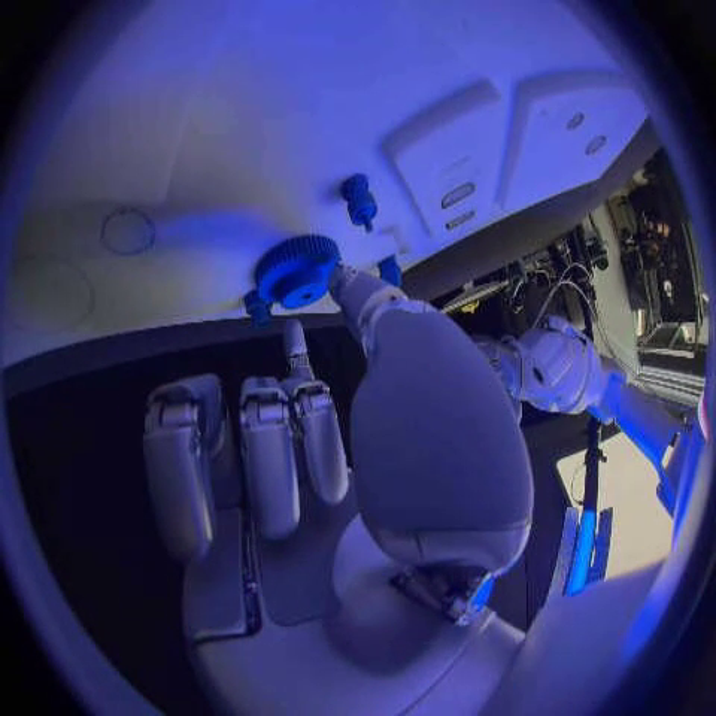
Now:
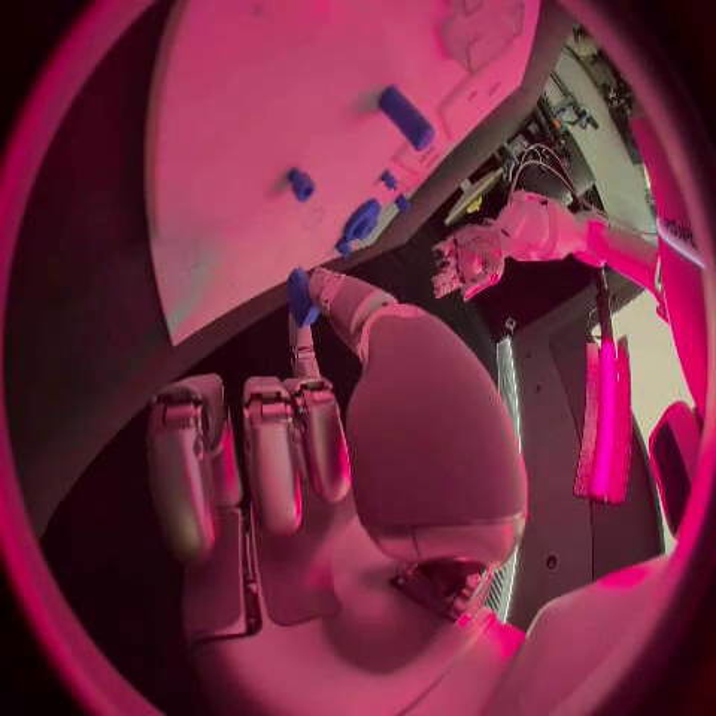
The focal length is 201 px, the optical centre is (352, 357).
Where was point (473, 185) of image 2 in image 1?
[475, 288]
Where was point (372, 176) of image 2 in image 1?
[315, 170]
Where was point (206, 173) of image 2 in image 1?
out of view
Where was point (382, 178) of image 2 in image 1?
[348, 191]
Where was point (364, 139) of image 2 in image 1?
out of view
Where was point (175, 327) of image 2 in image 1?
out of view
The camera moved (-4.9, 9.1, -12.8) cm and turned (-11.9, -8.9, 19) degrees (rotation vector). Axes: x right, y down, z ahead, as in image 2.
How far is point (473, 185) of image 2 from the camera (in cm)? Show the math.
Same point in image 1: (475, 288)
Lens distortion: too large to triangulate
Estimated depth: about 114.8 cm
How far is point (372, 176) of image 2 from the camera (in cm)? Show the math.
Same point in image 1: (315, 170)
Lens distortion: too large to triangulate
Estimated depth: about 18.7 cm
